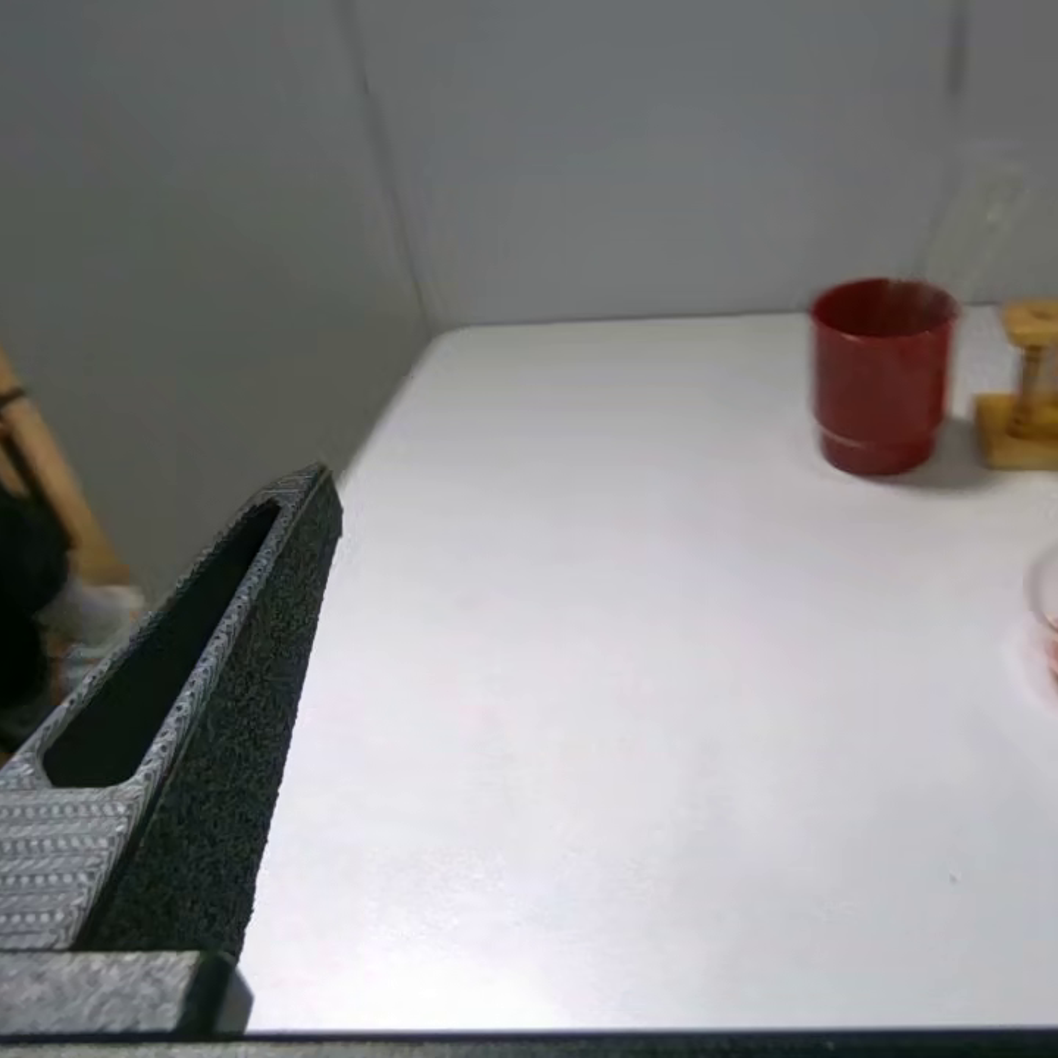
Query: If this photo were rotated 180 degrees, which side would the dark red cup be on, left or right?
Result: left
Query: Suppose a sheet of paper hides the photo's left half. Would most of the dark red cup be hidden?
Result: no
